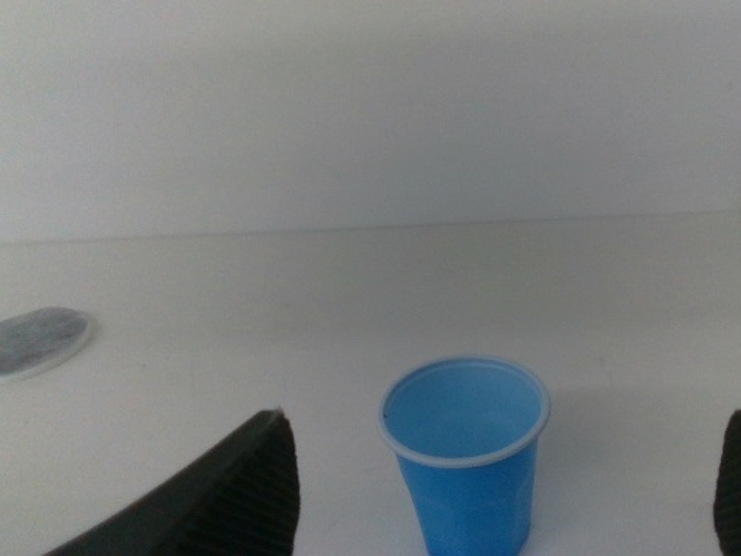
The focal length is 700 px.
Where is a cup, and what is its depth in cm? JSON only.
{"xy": [465, 408], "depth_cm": 32.2}
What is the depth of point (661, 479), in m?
0.35
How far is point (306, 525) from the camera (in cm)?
33.5
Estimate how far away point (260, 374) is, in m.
0.46
